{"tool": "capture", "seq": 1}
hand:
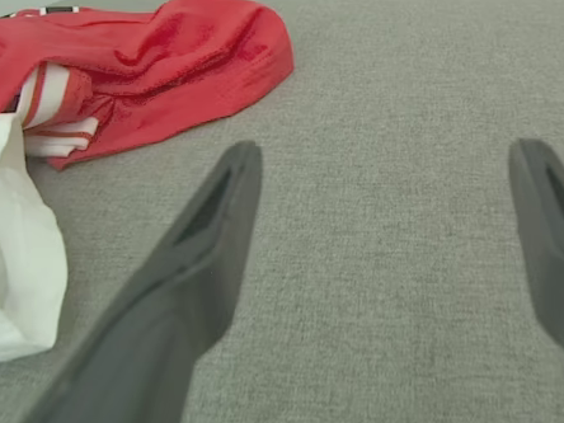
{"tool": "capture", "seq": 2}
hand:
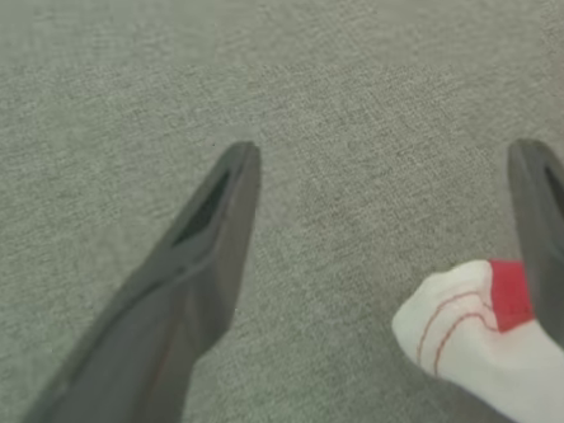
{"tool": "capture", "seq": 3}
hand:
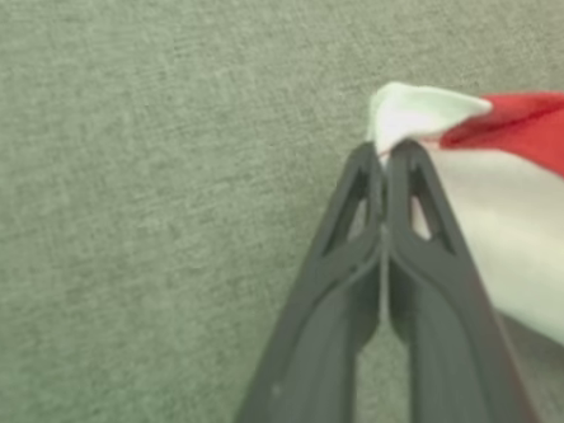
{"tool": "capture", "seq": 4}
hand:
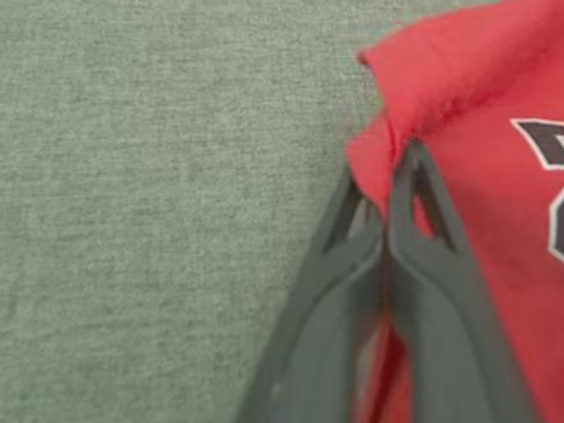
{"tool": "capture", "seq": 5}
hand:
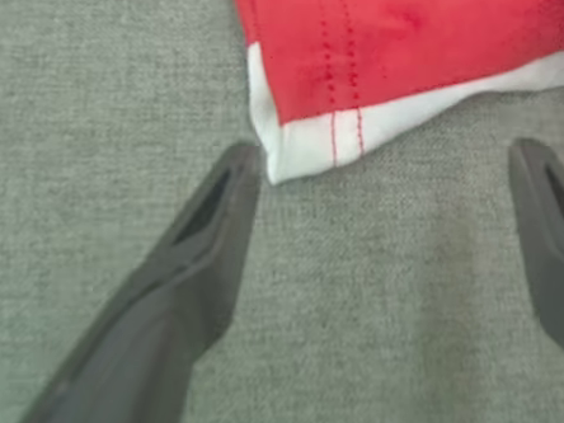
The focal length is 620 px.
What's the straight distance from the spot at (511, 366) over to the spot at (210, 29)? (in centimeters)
9.8

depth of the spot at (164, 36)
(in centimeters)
13.9

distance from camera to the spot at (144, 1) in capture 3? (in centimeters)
16.3

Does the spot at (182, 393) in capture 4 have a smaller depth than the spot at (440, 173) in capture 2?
Yes

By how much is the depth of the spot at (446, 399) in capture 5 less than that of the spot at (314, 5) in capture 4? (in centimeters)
6.8

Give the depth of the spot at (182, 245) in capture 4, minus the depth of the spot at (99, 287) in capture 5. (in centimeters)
2.2

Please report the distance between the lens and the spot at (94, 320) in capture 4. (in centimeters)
13.7

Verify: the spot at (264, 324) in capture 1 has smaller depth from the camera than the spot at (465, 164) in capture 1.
Yes

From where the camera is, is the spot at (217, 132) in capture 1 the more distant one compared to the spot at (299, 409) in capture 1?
Yes

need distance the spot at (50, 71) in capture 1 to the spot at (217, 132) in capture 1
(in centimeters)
8.1

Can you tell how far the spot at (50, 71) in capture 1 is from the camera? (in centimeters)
29.6

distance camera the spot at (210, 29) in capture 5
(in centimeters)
13.9

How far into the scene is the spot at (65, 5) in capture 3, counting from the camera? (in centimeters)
16.1

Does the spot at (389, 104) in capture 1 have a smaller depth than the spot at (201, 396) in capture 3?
No

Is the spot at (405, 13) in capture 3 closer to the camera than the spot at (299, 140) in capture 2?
Yes

